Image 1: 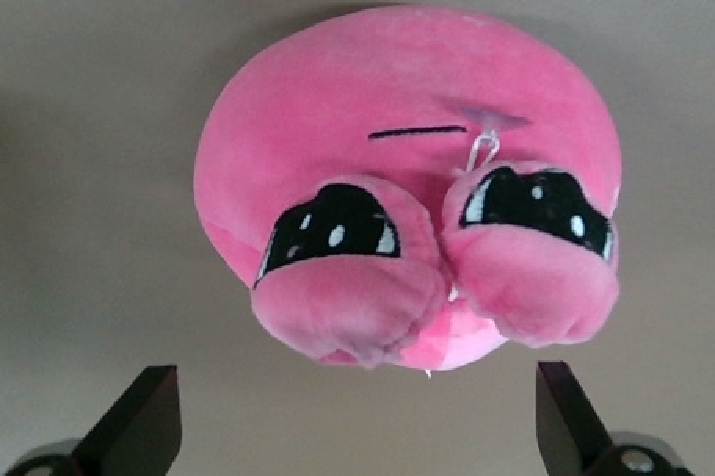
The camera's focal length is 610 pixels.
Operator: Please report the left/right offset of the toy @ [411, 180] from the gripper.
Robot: 1.5 cm to the right
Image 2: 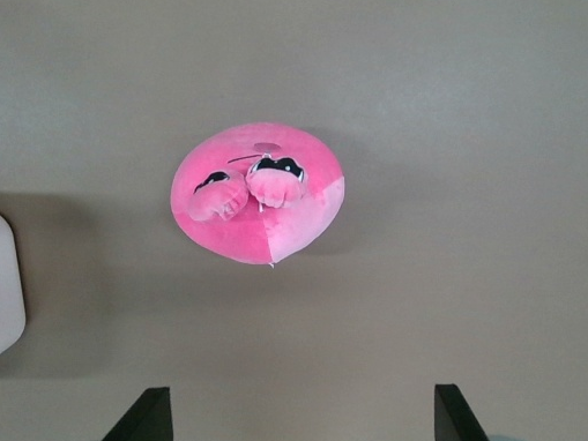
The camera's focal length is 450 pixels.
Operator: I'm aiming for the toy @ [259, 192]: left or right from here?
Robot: Left
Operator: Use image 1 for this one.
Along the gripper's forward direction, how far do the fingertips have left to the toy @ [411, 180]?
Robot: 3.8 cm
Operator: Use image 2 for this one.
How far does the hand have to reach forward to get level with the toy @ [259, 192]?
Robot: 23.5 cm
